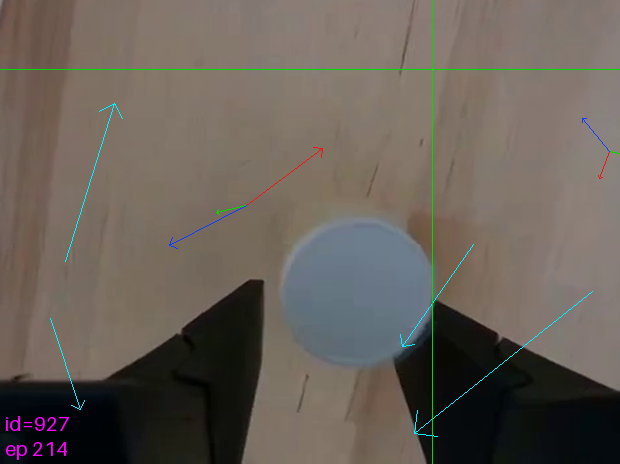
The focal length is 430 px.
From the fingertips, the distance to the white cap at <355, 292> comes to thirty-six millimetres.
